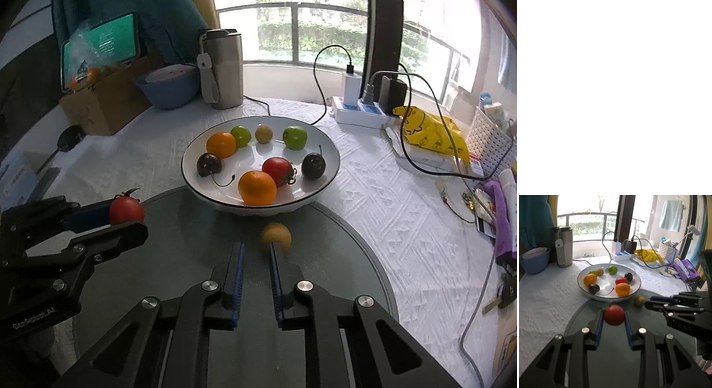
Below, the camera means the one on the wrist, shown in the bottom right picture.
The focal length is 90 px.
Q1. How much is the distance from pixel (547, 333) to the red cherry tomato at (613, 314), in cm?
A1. 15 centimeters

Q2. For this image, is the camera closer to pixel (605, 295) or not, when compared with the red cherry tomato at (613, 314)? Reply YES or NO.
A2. NO

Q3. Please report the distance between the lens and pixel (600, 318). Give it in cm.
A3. 10 centimeters

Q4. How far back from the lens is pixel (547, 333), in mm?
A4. 131 millimeters

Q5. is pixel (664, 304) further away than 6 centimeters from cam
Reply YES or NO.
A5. YES

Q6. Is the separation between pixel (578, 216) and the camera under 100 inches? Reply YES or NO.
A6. YES

